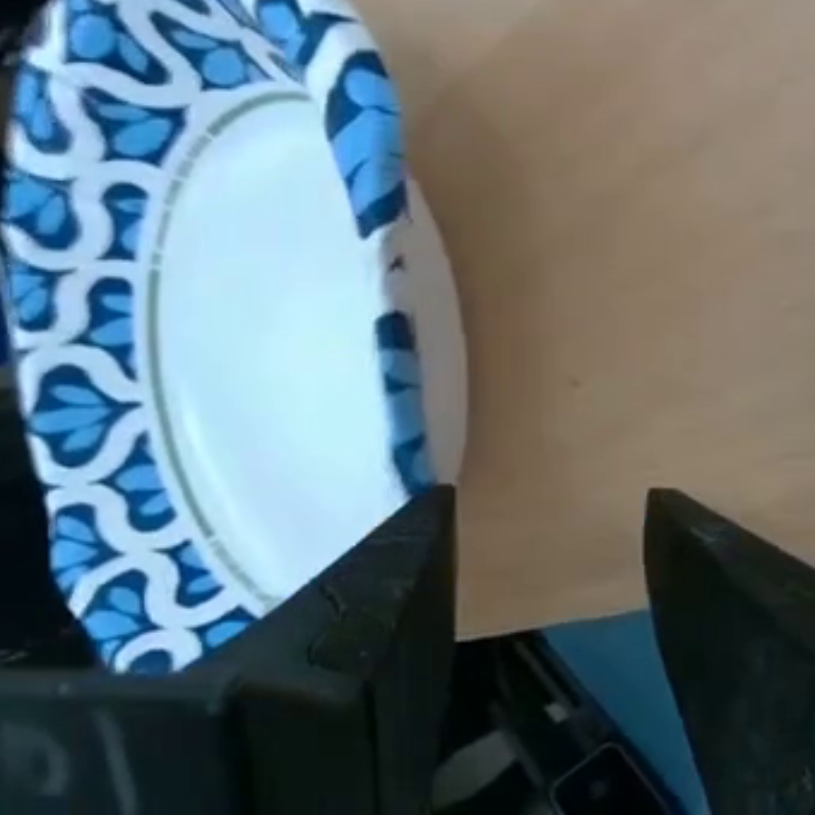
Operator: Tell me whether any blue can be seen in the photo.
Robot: Yes, there is blue.
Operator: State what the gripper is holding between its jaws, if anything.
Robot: Nothing is between the jaws.
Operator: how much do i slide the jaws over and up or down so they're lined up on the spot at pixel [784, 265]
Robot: right by 3.4 centimetres / up by 3.2 centimetres
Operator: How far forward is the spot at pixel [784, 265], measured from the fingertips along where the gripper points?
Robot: 1.8 centimetres
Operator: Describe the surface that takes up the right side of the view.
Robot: A plain, light-brown, wood-like surface.
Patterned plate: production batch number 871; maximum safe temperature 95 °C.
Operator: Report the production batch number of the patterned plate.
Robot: 871
